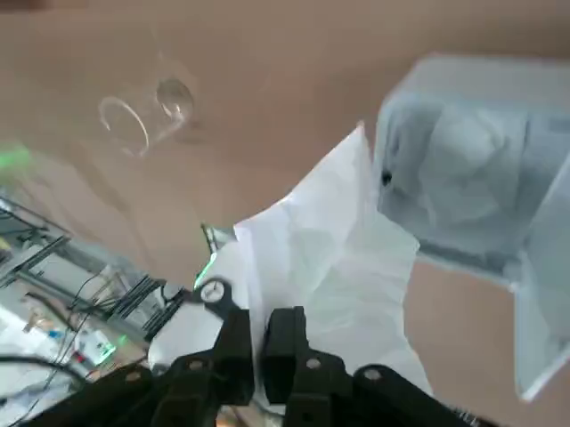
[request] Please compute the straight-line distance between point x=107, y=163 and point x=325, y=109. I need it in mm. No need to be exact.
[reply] Looks like 502 mm.
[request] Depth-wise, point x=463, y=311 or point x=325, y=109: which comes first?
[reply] Closer: point x=325, y=109
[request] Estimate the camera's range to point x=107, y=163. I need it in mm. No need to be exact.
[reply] 690 mm or so.
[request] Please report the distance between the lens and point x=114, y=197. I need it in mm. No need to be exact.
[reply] About 764 mm from the camera.
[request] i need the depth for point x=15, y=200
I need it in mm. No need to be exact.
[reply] It's 1083 mm away.
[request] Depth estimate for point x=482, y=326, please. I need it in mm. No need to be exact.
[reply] I'd estimate 482 mm.
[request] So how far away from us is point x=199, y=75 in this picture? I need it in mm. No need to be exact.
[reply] The depth is 451 mm.
